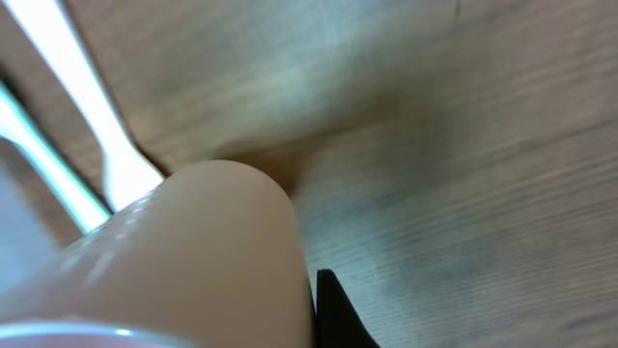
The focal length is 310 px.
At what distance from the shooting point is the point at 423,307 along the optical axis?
0.503 ft

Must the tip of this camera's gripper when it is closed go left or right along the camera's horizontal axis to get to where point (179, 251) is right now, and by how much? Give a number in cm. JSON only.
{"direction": "left", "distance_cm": 2.7}

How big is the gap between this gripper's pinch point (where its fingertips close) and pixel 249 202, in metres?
0.031

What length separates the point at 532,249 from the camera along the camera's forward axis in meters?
0.136

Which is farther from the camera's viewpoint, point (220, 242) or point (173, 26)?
point (173, 26)

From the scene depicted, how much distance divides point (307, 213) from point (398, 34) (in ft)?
0.274

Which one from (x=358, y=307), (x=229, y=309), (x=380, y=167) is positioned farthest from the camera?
(x=358, y=307)

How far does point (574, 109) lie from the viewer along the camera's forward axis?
117 mm

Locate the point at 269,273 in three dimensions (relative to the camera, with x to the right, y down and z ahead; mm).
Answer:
(-9, 24, 74)

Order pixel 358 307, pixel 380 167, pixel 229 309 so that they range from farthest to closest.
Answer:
pixel 358 307 → pixel 380 167 → pixel 229 309

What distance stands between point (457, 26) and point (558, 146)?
62mm

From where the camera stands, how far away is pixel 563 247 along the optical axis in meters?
0.134

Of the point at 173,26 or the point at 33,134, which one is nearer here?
the point at 173,26

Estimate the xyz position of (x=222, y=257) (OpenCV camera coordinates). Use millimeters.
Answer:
(-19, 19, 69)

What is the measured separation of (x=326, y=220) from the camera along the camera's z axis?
14.6 cm

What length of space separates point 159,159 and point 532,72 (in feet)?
0.524

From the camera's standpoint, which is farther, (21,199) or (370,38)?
(21,199)

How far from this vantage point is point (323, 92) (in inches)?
5.04

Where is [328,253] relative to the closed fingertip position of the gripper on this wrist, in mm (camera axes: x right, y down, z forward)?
(11, 4, 56)

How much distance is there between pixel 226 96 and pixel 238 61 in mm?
16

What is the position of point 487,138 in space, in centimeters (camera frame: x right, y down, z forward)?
(7.2, -1.4, 12.5)

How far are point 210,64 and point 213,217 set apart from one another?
0.251ft

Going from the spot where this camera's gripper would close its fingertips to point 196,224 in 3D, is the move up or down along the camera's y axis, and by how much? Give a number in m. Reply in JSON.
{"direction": "up", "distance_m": 0.022}

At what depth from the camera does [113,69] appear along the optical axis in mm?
138

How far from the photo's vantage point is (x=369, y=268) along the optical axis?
0.151 m

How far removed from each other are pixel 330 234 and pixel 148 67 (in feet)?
0.362

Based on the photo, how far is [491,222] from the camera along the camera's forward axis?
0.135 m
